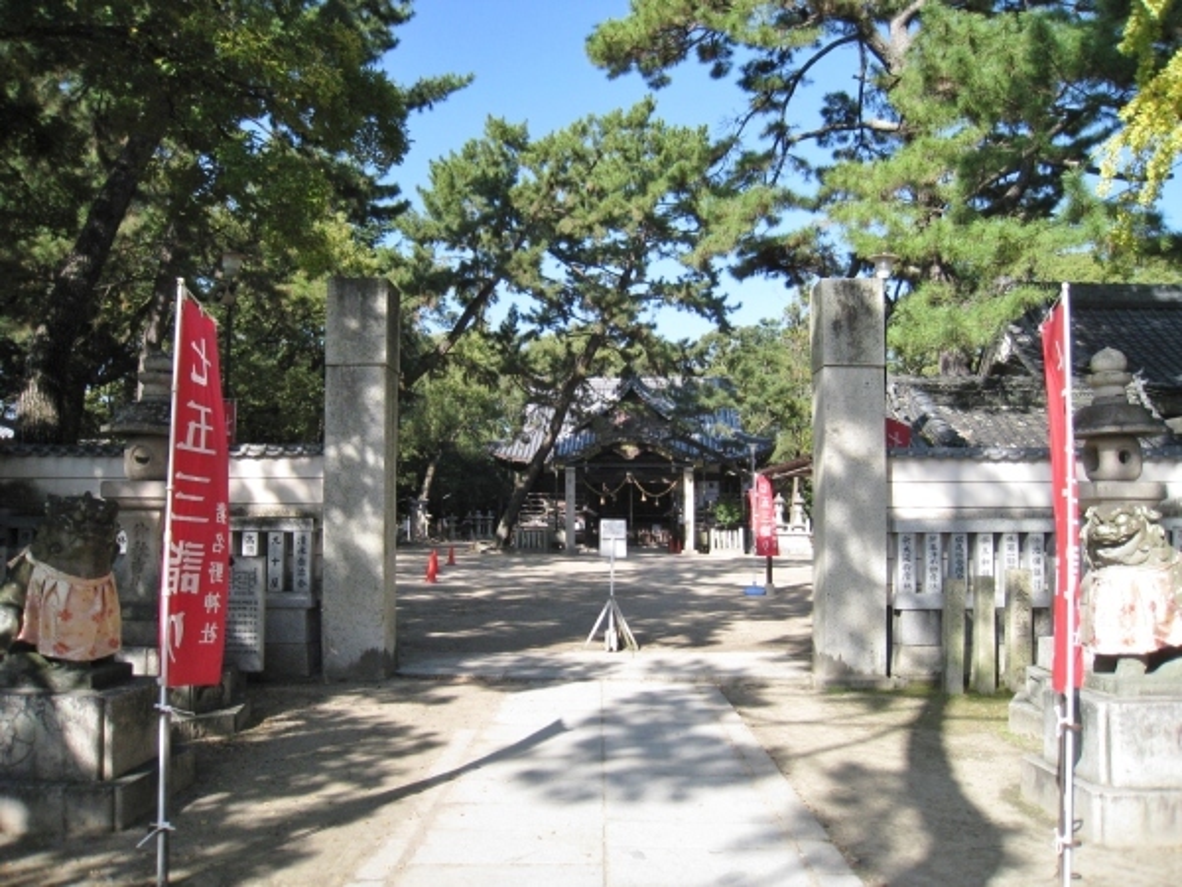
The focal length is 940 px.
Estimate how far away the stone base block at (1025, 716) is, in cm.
631.2
